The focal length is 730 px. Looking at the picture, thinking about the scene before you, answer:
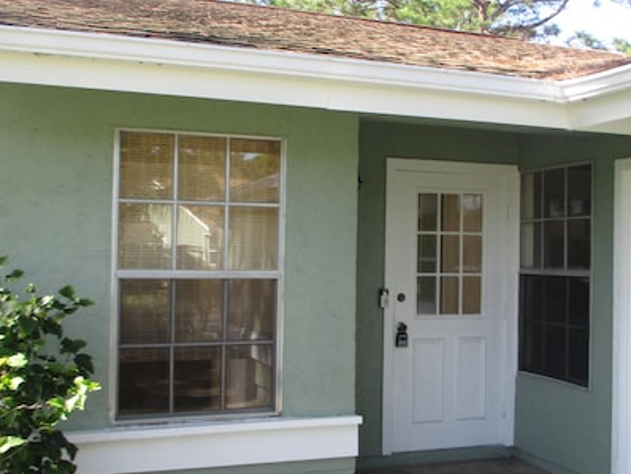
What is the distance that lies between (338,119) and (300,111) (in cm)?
24

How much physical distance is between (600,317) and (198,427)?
287cm

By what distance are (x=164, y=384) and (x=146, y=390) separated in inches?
3.9

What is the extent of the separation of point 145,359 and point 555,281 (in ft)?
10.4

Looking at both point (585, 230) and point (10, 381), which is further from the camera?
point (585, 230)

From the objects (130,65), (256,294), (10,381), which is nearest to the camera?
(10,381)

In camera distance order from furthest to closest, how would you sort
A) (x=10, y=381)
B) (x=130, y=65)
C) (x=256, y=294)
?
1. (x=256, y=294)
2. (x=130, y=65)
3. (x=10, y=381)

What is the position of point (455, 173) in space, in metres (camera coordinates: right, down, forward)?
(1.13, -0.51, 5.82)

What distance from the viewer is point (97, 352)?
3.95 metres

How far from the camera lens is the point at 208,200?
416 cm

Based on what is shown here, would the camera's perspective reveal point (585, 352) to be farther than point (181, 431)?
Yes

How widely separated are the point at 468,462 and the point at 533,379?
2.75 ft

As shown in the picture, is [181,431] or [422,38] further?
[422,38]

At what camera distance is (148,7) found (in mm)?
5169

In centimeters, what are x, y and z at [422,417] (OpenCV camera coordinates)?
(85, 143, 573)

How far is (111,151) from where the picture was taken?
4018 millimetres

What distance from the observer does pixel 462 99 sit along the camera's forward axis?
403cm

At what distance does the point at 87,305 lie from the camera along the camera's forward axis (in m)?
3.66

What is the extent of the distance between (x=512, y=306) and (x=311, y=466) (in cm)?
246

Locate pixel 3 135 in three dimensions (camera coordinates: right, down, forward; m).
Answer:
(-1.63, -0.53, 3.88)

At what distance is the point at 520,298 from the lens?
590cm

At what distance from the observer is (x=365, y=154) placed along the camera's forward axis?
18.3 feet

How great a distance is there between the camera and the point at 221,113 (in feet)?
13.7
